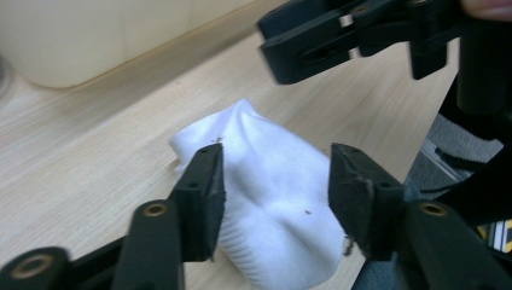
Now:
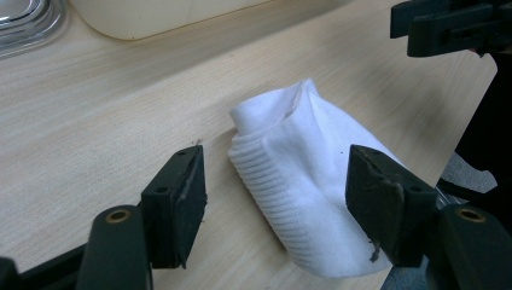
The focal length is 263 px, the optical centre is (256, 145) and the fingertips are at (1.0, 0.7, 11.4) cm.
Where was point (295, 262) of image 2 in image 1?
[249, 282]
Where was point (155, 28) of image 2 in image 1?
[93, 72]
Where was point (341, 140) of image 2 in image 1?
[277, 156]
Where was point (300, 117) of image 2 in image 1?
[233, 139]
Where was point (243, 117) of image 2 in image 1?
[181, 147]
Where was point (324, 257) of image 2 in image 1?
[270, 274]
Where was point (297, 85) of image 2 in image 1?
[231, 107]
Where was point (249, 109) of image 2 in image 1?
[186, 138]
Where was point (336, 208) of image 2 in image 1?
[278, 224]
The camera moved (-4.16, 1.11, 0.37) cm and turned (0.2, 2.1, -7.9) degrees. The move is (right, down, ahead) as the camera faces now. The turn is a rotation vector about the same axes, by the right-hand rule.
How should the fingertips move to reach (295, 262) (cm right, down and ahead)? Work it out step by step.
Same point in image 1: (249, 282)
Lens distortion: small
With the camera's turn undone = (249, 282) rotated by (-0.2, -2.1, 7.9) degrees = (220, 281)
Shift in x = 220 − 295 = -75 px
Pixels from centre = 220 − 256 = -36 px
Depth = (focal length × move right − pixels from centre × move ahead) ÷ shift = (263 × (-4.16) − (-36) × 0.37) ÷ (-75) = (-1094.08 − (-13.32)) ÷ (-75) = -1080.76 ÷ (-75) = 14.4 cm
Right of the camera = (x − centre x) × depth ÷ focal length = (295 − 256) × 14.4 ÷ 263 = 2.1 cm
Down from the camera = (y − centre y) × depth ÷ focal length = (262 − 145) × 14.4 ÷ 263 = 6.4 cm
From the fingertips = (right, down, depth) − fingertips = (2.1, 6.4, 14.4) − (1.0, 0.7, 11.4) = (1.1, 5.7, 3.0) cm
Between the fingers? no
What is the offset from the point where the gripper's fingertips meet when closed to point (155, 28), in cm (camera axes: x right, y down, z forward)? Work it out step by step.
Same point in image 1: (93, 72)
Lens distortion: small
With the camera's turn undone = (93, 72) rotated by (-0.2, -2.1, 7.9) degrees = (91, 48)
Shift in x = 91 − 155 = -64 px
Pixels from centre = 91 − 256 = -165 px
Depth = (focal length × move right − pixels from centre × move ahead) ÷ shift = (263 × (-4.16) − (-165) × 0.37) ÷ (-64) = (-1094.08 − (-61.05)) ÷ (-64) = -1033.03 ÷ (-64) = 16.1 cm
Right of the camera = (x − centre x) × depth ÷ focal length = (155 − 256) × 16.1 ÷ 263 = -6.2 cm
Down from the camera = (y − centre y) × depth ÷ focal length = (28 − 145) × 16.1 ÷ 263 = -7.2 cm
From the fingertips = (right, down, depth) − fingertips = (-6.2, -7.2, 16.1) − (1.0, 0.7, 11.4) = (-7.2, -7.9, 4.7) cm
Between the fingers? no
